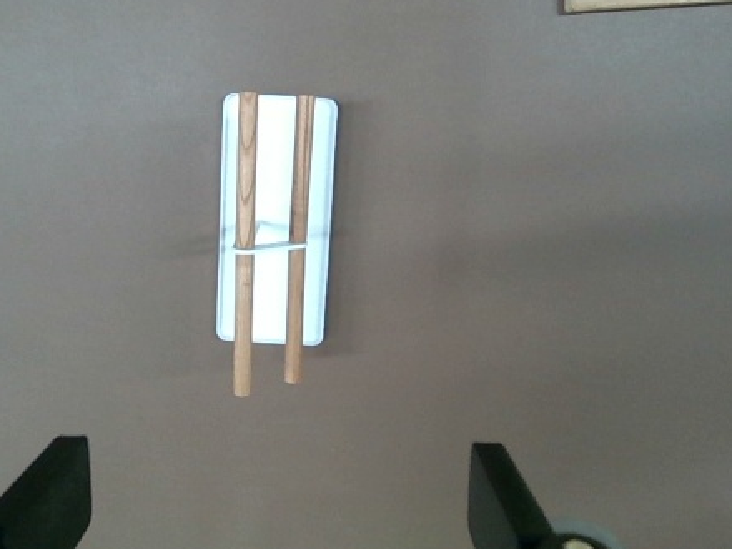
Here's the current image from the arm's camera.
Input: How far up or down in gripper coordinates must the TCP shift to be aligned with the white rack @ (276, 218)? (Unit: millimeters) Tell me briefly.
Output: Move the gripper 41 mm up.
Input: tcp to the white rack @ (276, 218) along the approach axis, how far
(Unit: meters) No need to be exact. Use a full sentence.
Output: In the gripper's forward direction, the gap from the tips to the white rack @ (276, 218) measures 0.40 m.
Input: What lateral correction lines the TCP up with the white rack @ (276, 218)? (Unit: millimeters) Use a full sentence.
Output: Relative to the jaws, the side-to-side position of the white rack @ (276, 218) is 29 mm left.
